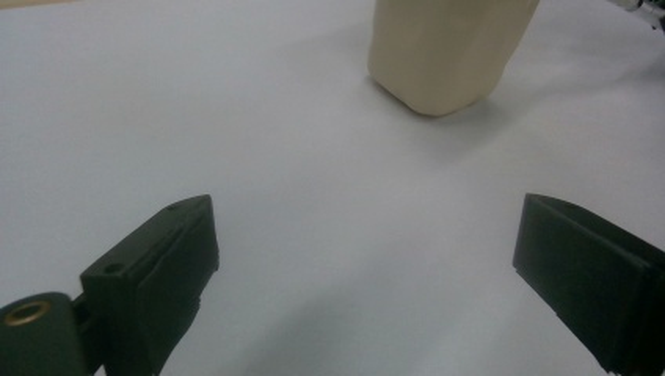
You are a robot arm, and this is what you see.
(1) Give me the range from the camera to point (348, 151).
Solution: 8.6 in or so.
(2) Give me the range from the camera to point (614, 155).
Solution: 9.3 in or so.
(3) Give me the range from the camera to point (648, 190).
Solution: 8.5 in or so.
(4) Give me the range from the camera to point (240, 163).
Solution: 7.9 in or so.
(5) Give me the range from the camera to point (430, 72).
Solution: 8.4 in or so.
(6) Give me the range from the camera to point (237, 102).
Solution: 9.5 in or so.
